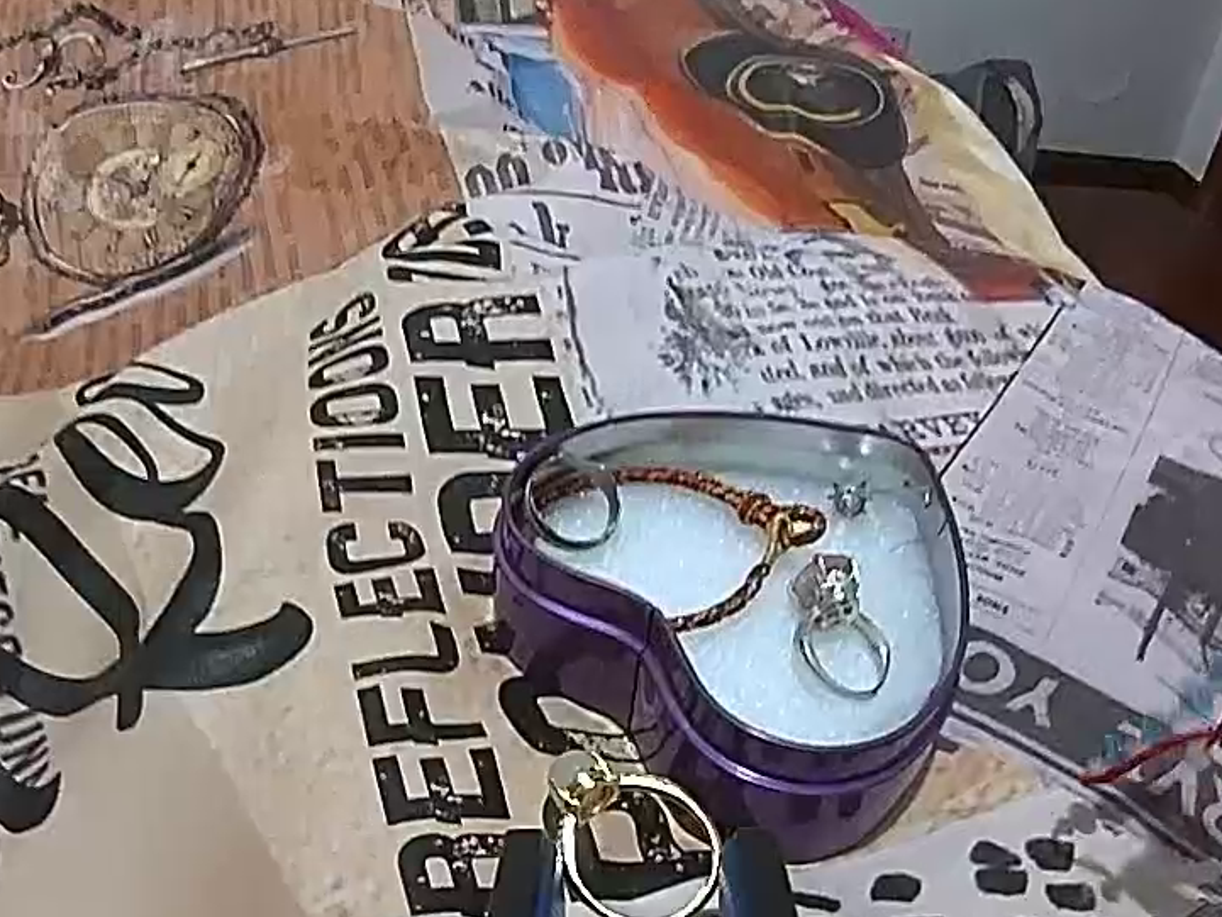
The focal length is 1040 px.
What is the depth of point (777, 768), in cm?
17.7
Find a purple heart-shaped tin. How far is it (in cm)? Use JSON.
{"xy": [731, 724], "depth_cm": 17.6}
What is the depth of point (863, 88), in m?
0.640
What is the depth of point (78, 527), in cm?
25.0
